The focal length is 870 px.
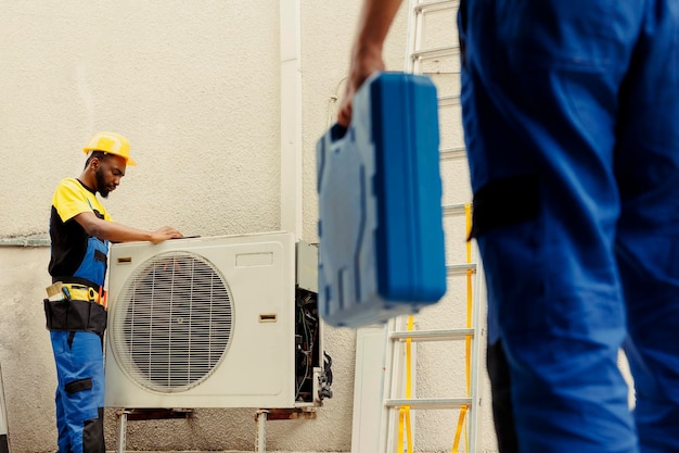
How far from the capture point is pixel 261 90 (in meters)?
4.07

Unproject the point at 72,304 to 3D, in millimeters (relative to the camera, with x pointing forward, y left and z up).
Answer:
(3504, 1076, -314)

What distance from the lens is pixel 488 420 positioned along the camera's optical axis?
11.2ft

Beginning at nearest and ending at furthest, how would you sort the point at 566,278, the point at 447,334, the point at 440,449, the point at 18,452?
the point at 566,278 < the point at 447,334 < the point at 440,449 < the point at 18,452

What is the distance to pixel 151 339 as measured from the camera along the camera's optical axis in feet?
11.4

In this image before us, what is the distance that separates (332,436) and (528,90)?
301 centimetres

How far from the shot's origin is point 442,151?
10.4 feet

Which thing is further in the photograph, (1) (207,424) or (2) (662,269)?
(1) (207,424)

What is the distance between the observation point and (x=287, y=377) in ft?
10.5

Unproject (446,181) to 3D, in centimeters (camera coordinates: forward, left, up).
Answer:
(367, -45, 19)

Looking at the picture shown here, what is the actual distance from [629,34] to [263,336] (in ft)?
8.38

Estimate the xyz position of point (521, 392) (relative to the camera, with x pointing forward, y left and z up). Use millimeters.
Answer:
(822, -171, -157)

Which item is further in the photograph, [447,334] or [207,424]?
[207,424]

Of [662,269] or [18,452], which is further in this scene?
[18,452]

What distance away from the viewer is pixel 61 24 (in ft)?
14.7

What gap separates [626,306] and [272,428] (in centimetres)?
300

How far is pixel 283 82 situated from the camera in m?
4.00

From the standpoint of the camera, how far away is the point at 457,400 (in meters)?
2.75

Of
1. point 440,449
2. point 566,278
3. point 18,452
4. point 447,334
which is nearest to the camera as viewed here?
point 566,278

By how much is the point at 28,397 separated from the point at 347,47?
87.5 inches

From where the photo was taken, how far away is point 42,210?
4.32 metres

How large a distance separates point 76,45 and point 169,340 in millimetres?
1834

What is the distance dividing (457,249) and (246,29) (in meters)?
1.48
